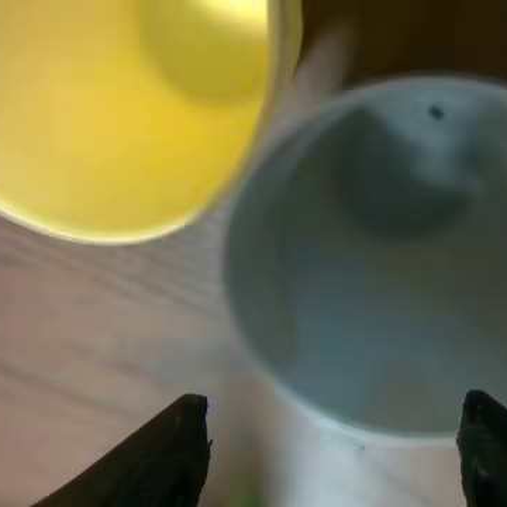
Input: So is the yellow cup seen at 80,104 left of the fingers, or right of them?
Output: left
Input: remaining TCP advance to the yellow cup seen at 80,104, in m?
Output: 0.049
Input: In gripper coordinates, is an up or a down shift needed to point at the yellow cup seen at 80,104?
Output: up
